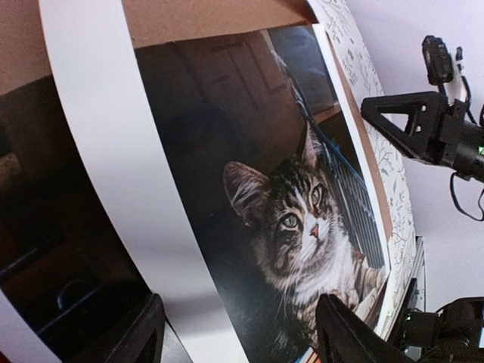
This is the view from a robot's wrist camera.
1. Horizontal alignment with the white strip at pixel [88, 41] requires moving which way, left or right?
left
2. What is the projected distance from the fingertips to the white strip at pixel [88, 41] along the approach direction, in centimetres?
approximately 3.9cm
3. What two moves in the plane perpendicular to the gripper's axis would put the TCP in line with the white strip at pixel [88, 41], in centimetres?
left by 6.4cm, up by 10.2cm
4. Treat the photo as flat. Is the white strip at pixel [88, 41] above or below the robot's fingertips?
above
